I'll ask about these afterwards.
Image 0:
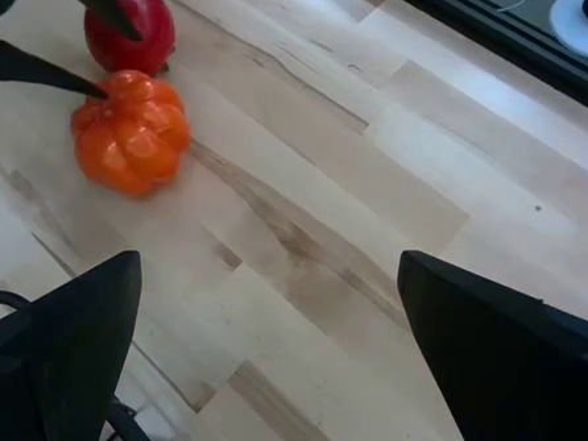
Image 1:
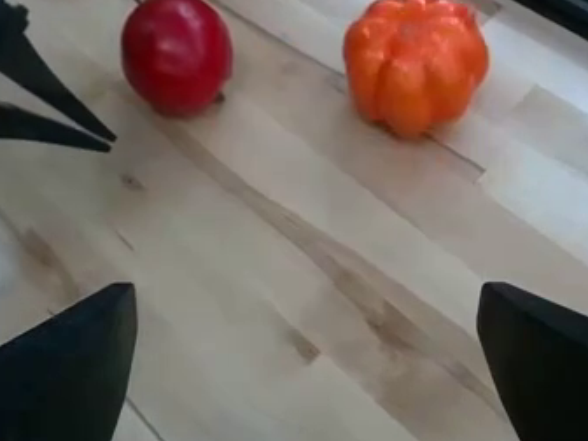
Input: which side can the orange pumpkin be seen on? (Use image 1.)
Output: Right
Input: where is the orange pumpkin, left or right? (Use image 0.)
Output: Left
